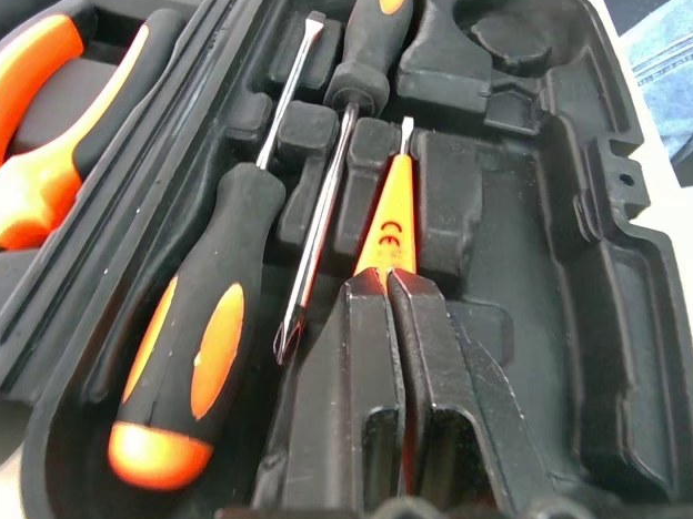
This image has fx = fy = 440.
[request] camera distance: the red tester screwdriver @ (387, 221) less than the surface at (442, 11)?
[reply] yep
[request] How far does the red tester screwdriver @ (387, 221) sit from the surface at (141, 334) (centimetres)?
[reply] 6.8 centimetres
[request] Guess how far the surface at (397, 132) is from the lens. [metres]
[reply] 0.139 metres
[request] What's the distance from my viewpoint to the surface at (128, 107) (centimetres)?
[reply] 12.9 centimetres
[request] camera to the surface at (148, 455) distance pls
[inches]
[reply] 3.3 inches
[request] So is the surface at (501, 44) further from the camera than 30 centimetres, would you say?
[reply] nope
